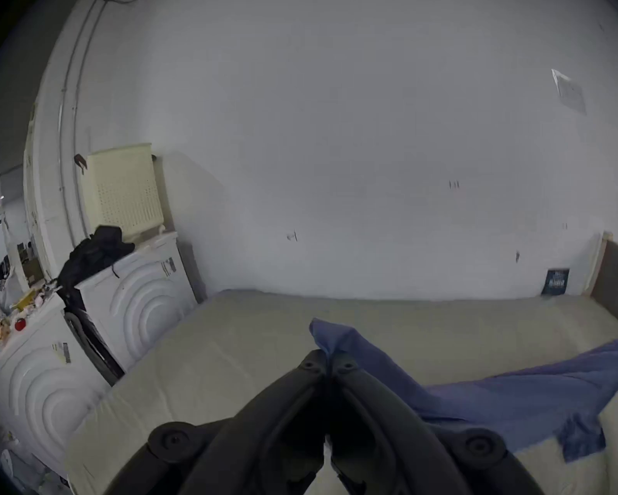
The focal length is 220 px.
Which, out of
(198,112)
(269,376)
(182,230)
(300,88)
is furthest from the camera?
(182,230)

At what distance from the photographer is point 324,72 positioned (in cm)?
63.7

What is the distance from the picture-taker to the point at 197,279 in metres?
1.197

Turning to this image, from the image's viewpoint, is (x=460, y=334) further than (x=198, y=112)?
No

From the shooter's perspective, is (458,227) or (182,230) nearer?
(458,227)

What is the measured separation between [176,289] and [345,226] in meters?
0.860

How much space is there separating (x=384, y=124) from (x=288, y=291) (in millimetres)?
806

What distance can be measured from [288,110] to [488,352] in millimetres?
1068

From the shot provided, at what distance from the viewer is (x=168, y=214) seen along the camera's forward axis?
1097 millimetres

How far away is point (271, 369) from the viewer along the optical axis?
559 millimetres

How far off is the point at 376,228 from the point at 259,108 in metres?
0.666

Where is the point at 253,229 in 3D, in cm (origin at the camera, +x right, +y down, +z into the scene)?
(-24.8, -8.1, 95.7)

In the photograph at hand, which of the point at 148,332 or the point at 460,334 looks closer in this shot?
the point at 460,334

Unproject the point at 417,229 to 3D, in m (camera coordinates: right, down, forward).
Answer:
(0.397, -0.070, 0.743)

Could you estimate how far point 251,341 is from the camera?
2.237 ft

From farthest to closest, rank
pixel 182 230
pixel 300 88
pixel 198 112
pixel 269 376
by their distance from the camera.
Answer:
pixel 182 230, pixel 198 112, pixel 300 88, pixel 269 376

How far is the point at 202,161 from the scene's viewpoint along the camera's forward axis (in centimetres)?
91.9

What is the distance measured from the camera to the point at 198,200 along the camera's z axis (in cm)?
99.8

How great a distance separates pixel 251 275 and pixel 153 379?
2.127 feet

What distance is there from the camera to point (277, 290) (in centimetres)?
103.2

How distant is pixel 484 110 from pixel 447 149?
0.746 ft

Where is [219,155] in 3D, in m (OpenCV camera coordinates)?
(-0.401, -0.409, 0.880)

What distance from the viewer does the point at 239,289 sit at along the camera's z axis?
1101 mm
